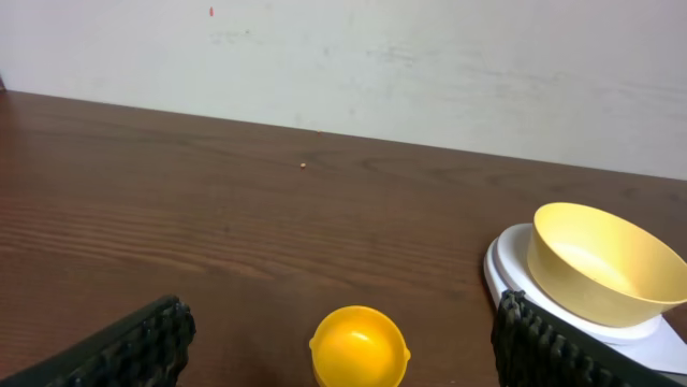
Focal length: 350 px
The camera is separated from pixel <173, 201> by 392 mm.
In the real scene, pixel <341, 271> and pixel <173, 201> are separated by 209 mm, point to point.
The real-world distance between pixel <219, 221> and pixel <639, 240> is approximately 406 mm.
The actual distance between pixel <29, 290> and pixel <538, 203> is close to 576 mm.
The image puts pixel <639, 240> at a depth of 313 mm.
